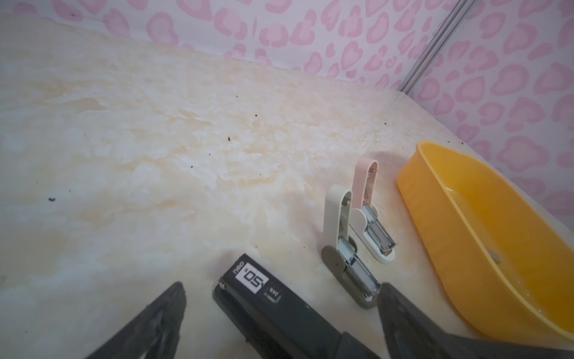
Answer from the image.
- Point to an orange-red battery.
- Not in the image.
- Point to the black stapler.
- (264, 298)
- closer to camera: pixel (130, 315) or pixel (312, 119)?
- Pixel (130, 315).
